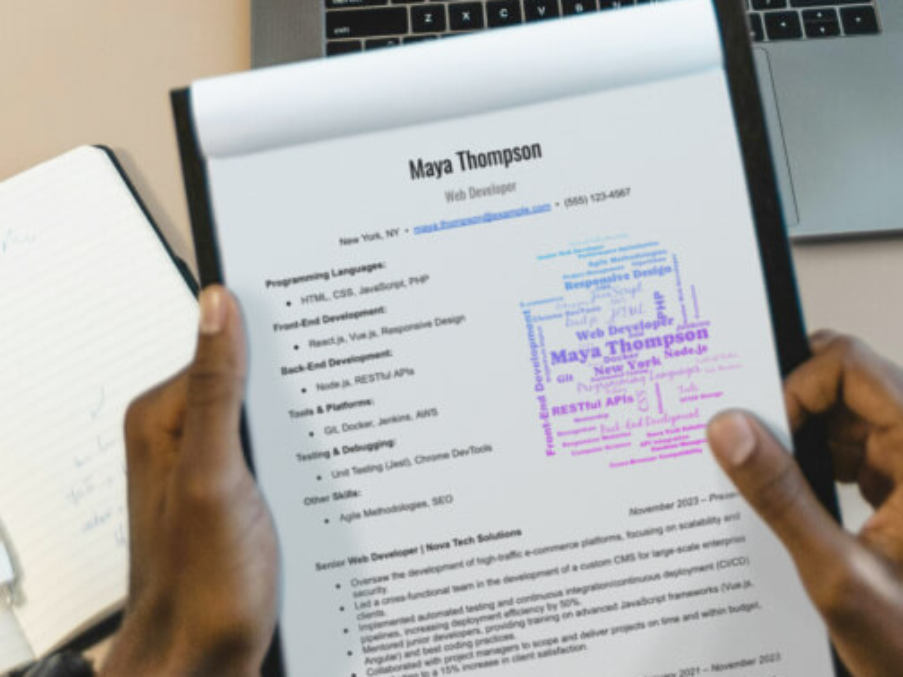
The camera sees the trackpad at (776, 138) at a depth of 70 cm.
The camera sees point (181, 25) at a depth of 74 cm.
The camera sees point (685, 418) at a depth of 56 cm.
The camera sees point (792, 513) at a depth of 55 cm.
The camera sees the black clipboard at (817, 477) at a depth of 57 cm.
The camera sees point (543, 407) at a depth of 56 cm.
